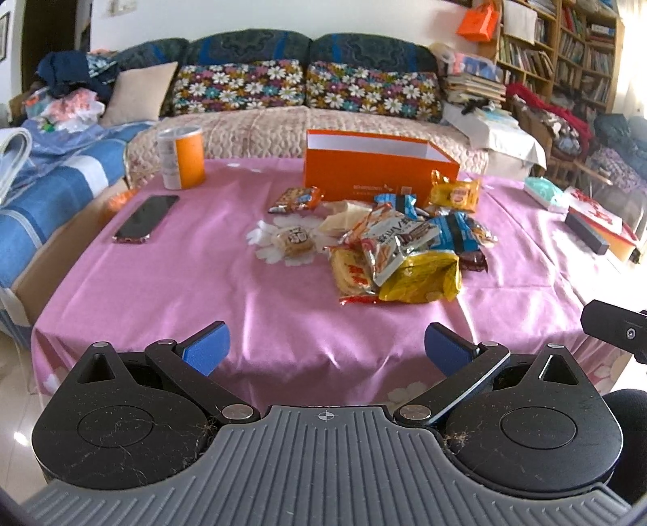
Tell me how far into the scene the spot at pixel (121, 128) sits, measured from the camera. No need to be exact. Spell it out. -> one hundred eight centimetres
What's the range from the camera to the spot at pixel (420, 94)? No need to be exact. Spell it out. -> one hundred forty-four centimetres
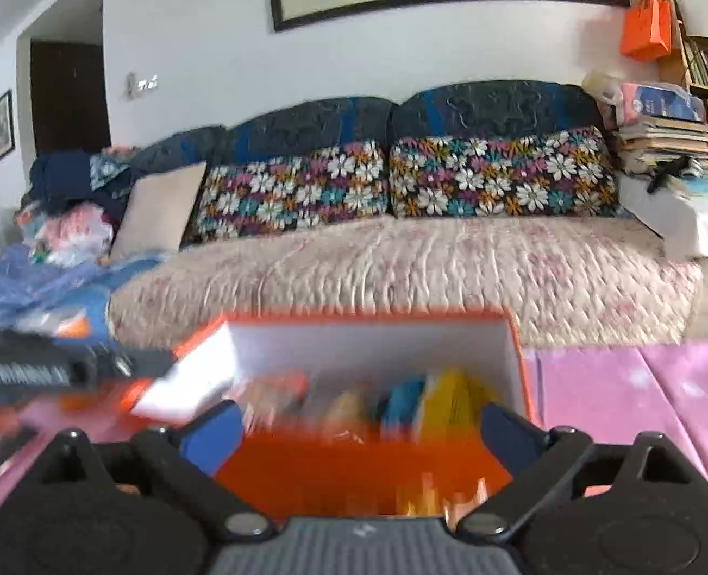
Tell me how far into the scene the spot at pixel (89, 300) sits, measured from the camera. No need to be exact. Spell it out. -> ninety-seven centimetres
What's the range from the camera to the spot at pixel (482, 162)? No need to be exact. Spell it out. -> one hundred twenty-three centimetres
